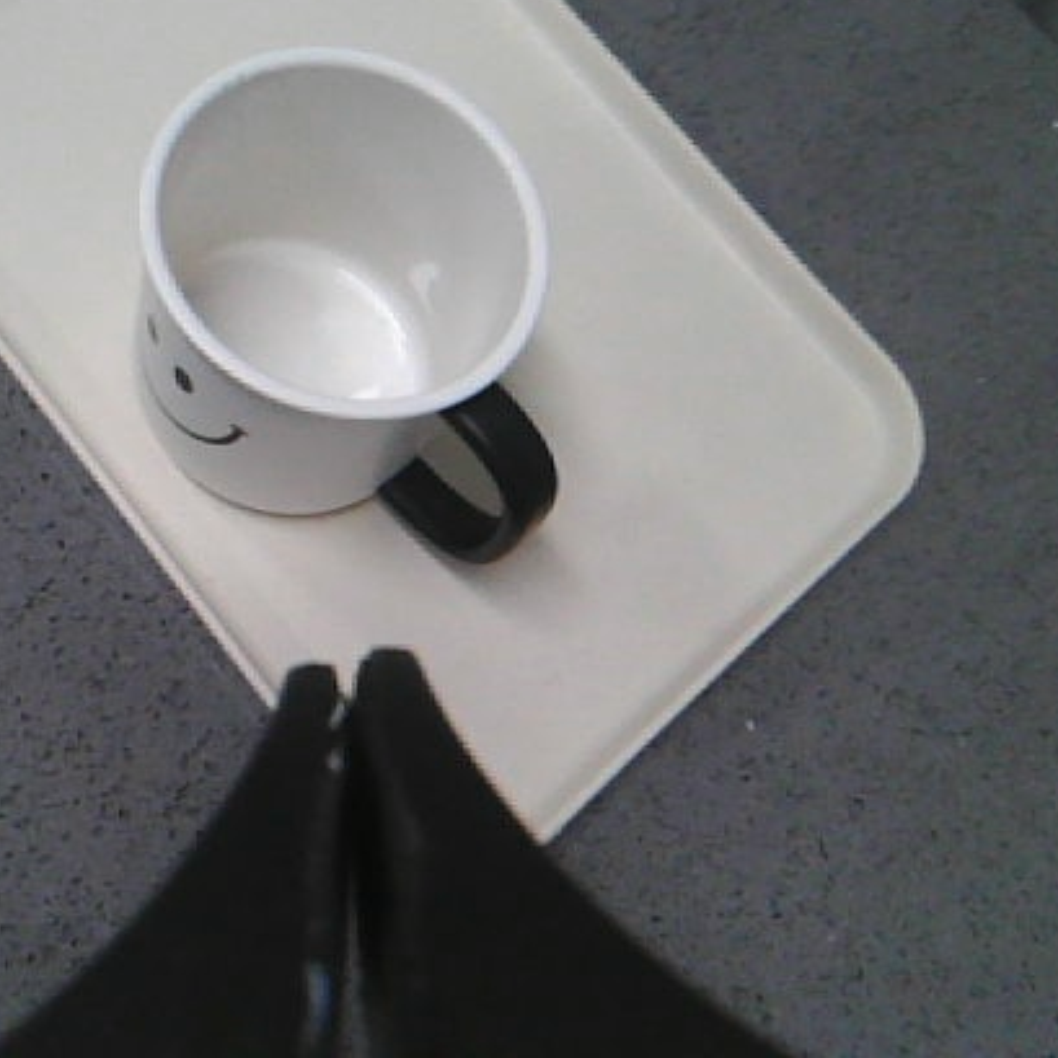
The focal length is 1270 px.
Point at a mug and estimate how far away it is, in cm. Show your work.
Pixel: (342, 228)
Opposite edges: (346, 50), (346, 503)
Size in pixels = 503 - 50 = 453 px
True size ~ 11.3 cm
Distance from the camera = focal length * true size / size in pixels = 1270 * 11.3 / 453 = 31.7 cm
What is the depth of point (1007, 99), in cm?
46.7
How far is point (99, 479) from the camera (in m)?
0.332
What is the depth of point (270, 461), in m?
0.301
